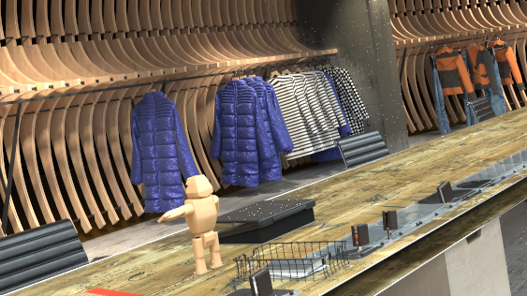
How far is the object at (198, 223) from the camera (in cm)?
260.6
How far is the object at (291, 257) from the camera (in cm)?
244.1
